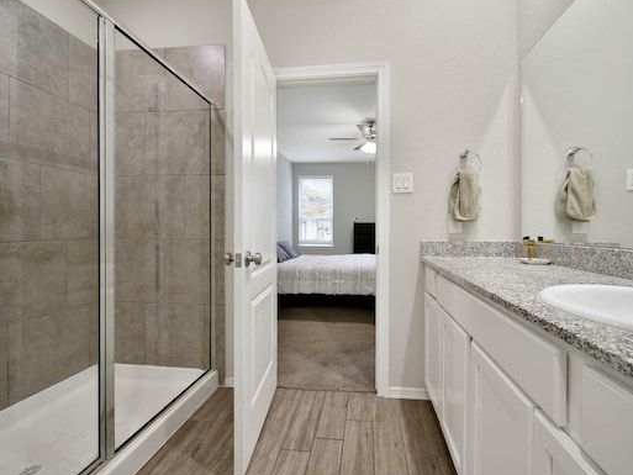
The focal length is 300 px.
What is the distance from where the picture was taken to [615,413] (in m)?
0.44

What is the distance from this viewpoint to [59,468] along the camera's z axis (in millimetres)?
1264

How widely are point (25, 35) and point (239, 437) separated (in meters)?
2.20

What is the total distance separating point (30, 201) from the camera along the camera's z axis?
5.19ft

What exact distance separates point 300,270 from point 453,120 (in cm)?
257

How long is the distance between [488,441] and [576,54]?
161 cm

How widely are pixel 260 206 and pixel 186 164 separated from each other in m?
0.81

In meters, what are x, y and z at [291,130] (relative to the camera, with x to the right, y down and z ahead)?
(-0.36, -1.63, 4.50)

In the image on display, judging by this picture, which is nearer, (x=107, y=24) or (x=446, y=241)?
(x=107, y=24)

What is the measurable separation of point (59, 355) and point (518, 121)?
2943mm

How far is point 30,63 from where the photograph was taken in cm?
158

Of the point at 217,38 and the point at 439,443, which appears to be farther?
the point at 217,38

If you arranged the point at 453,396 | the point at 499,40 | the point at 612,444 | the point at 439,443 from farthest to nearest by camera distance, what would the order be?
the point at 499,40
the point at 439,443
the point at 453,396
the point at 612,444

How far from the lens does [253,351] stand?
139 cm

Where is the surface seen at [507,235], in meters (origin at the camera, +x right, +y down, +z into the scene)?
(1.16, -0.02, 1.77)

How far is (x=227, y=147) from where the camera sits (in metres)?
1.98

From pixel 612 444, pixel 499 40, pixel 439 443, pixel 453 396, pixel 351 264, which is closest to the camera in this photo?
pixel 612 444

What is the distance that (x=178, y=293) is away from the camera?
205cm

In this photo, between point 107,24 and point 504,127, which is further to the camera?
point 504,127

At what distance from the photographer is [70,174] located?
168cm

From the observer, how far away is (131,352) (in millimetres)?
1860

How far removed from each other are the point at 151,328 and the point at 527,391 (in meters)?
2.06

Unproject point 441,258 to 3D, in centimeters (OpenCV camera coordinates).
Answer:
(71, 12, 168)
